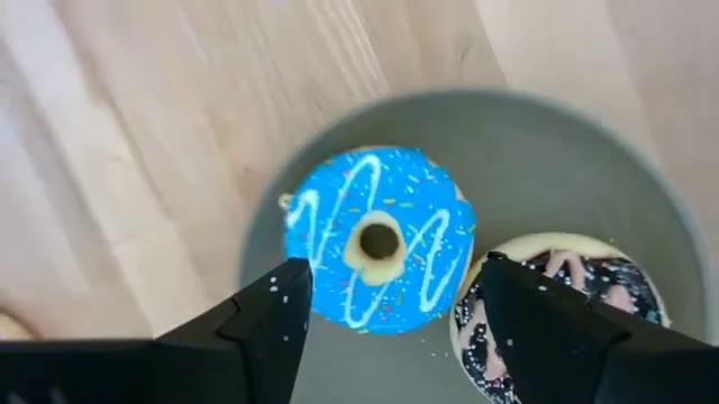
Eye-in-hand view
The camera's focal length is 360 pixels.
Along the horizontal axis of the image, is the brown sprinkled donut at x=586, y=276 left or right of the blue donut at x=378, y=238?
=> right
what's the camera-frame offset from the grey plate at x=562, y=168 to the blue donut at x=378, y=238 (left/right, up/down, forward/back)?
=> 0.082 meters to the left / 0.031 meters down / 0.001 meters back
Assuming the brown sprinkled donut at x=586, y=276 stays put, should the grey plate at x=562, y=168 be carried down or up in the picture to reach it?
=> down
